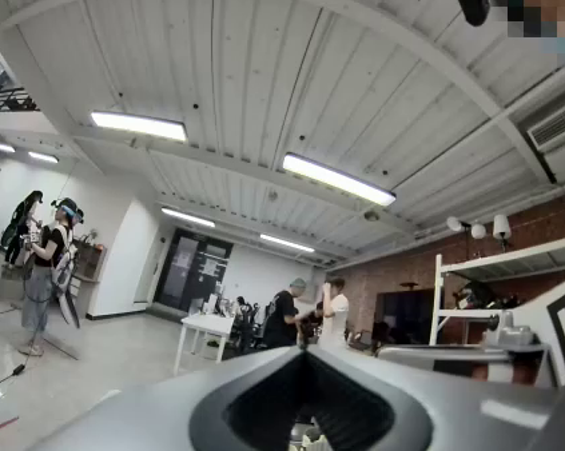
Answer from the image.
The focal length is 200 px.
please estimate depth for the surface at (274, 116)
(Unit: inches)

about 74 in

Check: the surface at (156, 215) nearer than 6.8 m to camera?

yep

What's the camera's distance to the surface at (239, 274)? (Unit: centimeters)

about 506 cm

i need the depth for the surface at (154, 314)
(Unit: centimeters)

about 462 cm

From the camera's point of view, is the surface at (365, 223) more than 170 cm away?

yep

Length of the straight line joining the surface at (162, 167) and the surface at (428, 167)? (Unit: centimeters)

about 388 cm

